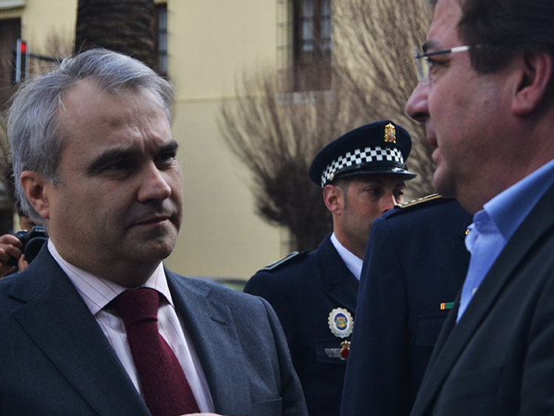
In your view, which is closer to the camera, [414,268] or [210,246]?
[414,268]

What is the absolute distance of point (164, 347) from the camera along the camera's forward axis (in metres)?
2.29

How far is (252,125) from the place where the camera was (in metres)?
16.6

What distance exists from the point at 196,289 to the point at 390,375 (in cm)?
68

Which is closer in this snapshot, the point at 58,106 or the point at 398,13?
the point at 58,106

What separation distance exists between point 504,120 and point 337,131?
13760mm

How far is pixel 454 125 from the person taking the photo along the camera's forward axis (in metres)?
1.82

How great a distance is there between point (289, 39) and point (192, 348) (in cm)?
1607

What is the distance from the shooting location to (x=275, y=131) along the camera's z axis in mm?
16129

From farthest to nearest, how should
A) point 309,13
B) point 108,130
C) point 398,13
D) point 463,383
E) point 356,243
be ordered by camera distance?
point 309,13, point 398,13, point 356,243, point 108,130, point 463,383

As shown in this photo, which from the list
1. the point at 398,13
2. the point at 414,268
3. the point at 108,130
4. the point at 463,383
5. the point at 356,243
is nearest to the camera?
the point at 463,383

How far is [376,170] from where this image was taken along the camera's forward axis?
14.7ft

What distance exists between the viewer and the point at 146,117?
2.41m

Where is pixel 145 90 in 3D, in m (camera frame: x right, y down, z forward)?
(-0.36, -0.32, 2.45)

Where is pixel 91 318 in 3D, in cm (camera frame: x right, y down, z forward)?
(-46, 27, 225)

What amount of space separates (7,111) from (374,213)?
83.7 inches

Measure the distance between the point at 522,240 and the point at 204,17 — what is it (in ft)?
59.2

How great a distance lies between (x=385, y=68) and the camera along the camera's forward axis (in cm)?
1338

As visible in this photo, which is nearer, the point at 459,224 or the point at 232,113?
the point at 459,224

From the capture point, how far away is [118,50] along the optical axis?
22.0ft

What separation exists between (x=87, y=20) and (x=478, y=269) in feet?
18.3

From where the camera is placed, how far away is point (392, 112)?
44.0 ft

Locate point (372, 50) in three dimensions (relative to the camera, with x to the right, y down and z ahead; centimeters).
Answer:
(143, -237, 1356)
